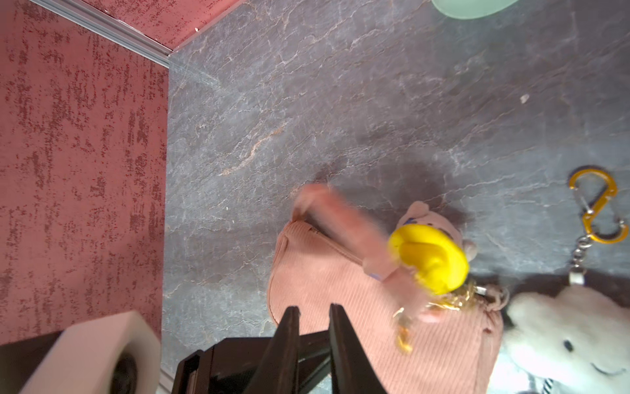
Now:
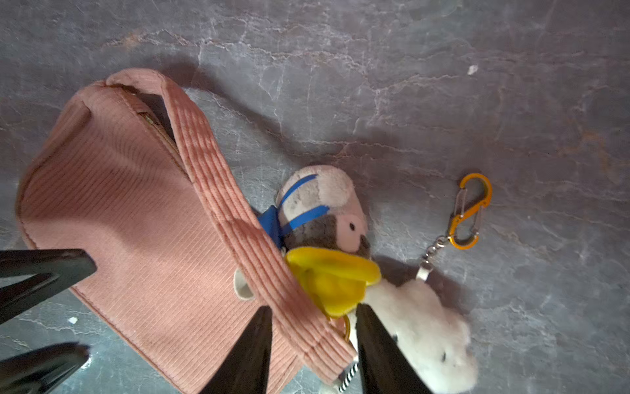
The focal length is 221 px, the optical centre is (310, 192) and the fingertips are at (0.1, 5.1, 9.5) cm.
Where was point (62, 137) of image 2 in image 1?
[279, 258]
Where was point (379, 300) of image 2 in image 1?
[534, 311]
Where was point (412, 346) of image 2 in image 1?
[592, 349]
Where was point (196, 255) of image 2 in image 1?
[365, 310]
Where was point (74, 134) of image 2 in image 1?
[283, 254]
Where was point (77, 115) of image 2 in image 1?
[283, 243]
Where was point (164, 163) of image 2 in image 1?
[329, 252]
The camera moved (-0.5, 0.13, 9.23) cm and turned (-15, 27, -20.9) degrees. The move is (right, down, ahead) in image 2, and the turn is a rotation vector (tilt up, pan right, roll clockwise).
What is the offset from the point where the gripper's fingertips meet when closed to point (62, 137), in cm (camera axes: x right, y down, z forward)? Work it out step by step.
Same point in image 1: (279, 258)
Lens distortion: small
Corrected for the turn = (279, 258) rotated by (15, -27, 20.9) degrees = (145, 167)
Shift in x = 145 - 62 = 83 px
Pixels from centre = 145 - 310 = -165 px
Depth = (focal length * move right - pixels from centre * move ahead) / shift = (221 * (-0.5) - (-165) * 9.23) / 83 = (-110.5 - (-1522.95)) / 83 = 1412.45 / 83 = 17.0 cm
Right of the camera: about -19.1 cm
Down from the camera: about -3.9 cm
Offset = (right, down, depth) - fingertips = (-19.1, -3.9, 17.0) - (0.1, 5.1, 9.5) = (-19.2, -9.0, 7.5) cm
Between the fingers? no
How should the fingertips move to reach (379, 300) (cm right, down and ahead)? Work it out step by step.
Same point in image 1: (534, 311)
Lens distortion: small
Corrected for the turn = (534, 311) rotated by (15, -27, 20.9) degrees = (346, 260)
Shift in y = 260 - 300 = -40 px
Pixels from centre = 260 - 192 = 68 px
Depth = (focal length * move down - pixels from centre * move ahead) / shift = (221 * 0.13 - 68 * 9.23) / (-40) = (28.73 - 627.64) / (-40) = -598.91 / (-40) = 15.0 cm
Right of the camera: about 4.7 cm
Down from the camera: about 6.8 cm
Offset = (right, down, depth) - fingertips = (4.7, 6.8, 15.0) - (0.1, 5.1, 9.5) = (4.6, 1.7, 5.5) cm
Between the fingers? no
